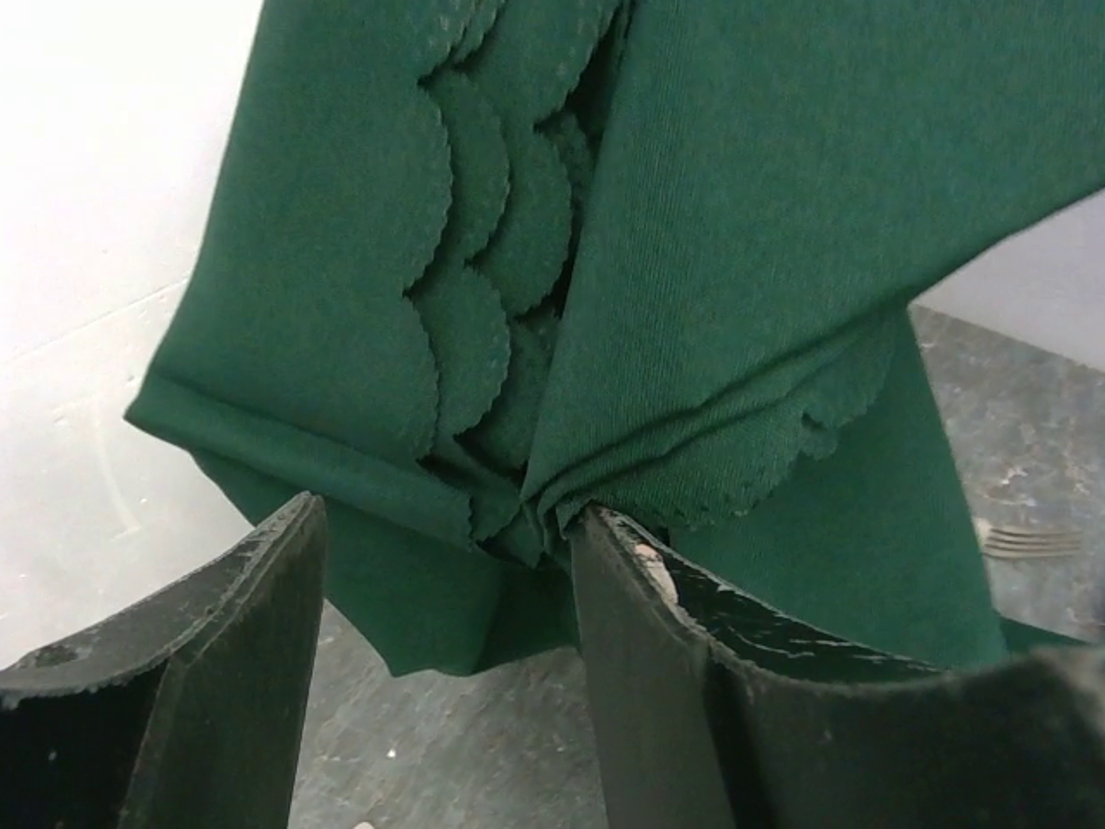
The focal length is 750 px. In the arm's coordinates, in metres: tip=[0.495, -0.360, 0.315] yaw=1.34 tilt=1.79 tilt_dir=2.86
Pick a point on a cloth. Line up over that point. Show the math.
Cloth: at (594, 318)
Spot straight below the gripper: below the image
Offset right in the image: about 0.035 m
Offset up in the image: about 0.010 m
Image right, in the arm's axes = (cos(yaw), sin(yaw)) = (cos(1.34), sin(1.34)) = (0.229, 0.973)
Image up, in the arm's axes = (-sin(yaw), cos(yaw)) = (-0.973, 0.229)
Move = offset right * image right + offset up * image up = 0.035 * (0.229, 0.973) + 0.010 * (-0.973, 0.229) = (-0.002, 0.036) m
Target = tip + move = (0.495, -0.360) + (-0.002, 0.036) = (0.493, -0.324) m
Distance to move = sqrt((-0.002)^2 + 0.036^2) = 0.036 m
Lined up before moving (within 0.02 m)? 0.036 >= 0.02, so no
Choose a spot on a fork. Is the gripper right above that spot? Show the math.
Fork: at (1012, 543)
Spot straight below the gripper: below the image
Offset right in the image: about 0.275 m
Offset up in the image: about 0.190 m
Image right, in the arm's axes = (cos(yaw), sin(yaw)) = (cos(1.34), sin(1.34)) = (0.229, 0.973)
Image up, in the arm's axes = (-sin(yaw), cos(yaw)) = (-0.973, 0.229)
Move = offset right * image right + offset up * image up = 0.275 * (0.229, 0.973) + 0.190 * (-0.973, 0.229) = (-0.122, 0.311) m
Target = tip + move = (0.495, -0.360) + (-0.122, 0.311) = (0.373, -0.049) m
Distance to move = sqrt((-0.122)^2 + 0.311^2) = 0.334 m
Lined up (within 0.02 m)? 0.334 >= 0.02, so no
